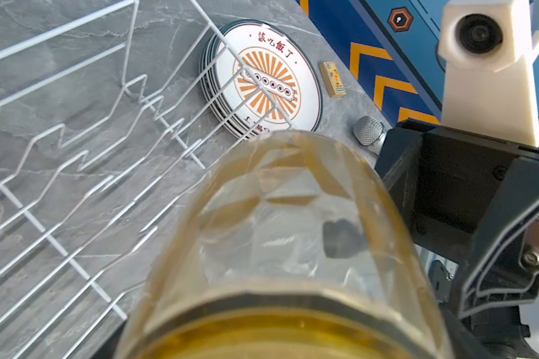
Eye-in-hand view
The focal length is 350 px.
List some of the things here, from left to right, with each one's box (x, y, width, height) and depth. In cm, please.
1. white patterned plate: [210, 21, 112, 112], 51.6 cm
2. small yellow object: [321, 61, 25, 37], 61.1 cm

